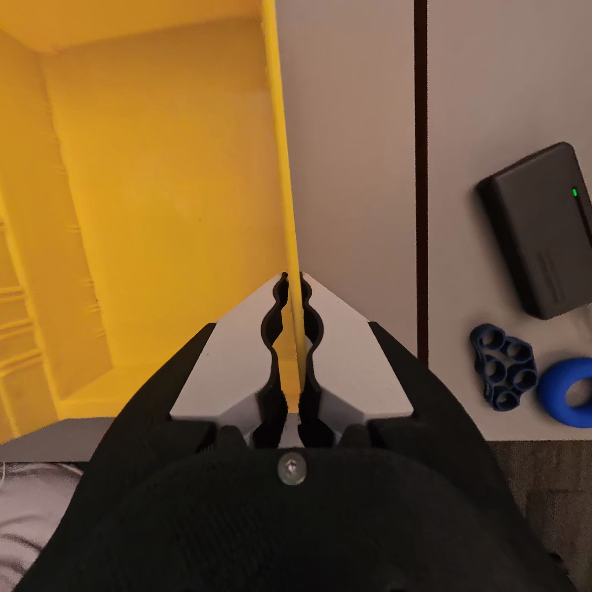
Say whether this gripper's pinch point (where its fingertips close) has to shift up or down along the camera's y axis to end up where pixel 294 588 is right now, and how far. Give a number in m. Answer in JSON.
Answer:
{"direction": "down", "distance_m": 0.057}

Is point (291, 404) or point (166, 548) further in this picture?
point (291, 404)

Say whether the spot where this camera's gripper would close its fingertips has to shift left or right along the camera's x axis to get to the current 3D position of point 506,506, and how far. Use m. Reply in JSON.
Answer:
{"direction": "right", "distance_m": 0.043}

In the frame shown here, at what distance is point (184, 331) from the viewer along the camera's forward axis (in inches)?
8.81

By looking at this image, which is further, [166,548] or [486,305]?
[486,305]

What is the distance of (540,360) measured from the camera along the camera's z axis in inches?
9.22

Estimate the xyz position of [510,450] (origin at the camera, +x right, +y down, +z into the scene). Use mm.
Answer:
(837, 604, 970)

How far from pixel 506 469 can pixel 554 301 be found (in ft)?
3.97

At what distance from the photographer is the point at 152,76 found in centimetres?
18.6

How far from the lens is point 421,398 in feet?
0.22

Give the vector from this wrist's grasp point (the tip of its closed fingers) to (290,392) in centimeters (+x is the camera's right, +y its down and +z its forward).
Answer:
(-0.2, 8.6, 3.4)

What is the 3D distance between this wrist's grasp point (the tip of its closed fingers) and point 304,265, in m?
0.06

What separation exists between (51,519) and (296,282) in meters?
0.56

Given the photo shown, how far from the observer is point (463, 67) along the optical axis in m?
0.19

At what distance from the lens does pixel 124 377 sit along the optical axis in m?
0.22

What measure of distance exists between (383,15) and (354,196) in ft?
0.39

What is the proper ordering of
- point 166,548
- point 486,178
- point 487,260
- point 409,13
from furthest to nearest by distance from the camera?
point 487,260 → point 486,178 → point 409,13 → point 166,548

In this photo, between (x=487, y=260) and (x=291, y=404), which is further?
(x=487, y=260)

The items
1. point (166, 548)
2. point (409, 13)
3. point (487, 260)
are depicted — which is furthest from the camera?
point (487, 260)

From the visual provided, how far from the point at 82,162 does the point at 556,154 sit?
0.37 metres

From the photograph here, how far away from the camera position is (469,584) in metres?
0.04

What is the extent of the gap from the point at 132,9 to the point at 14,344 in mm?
240

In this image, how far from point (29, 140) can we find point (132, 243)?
0.300 feet

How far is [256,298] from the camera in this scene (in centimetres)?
10.9

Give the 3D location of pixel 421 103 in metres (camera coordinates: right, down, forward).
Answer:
(0.102, -0.156, 0.202)

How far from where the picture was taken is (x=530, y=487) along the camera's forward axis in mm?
989

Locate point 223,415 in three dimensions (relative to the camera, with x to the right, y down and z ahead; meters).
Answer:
(-0.019, 0.031, 0.064)
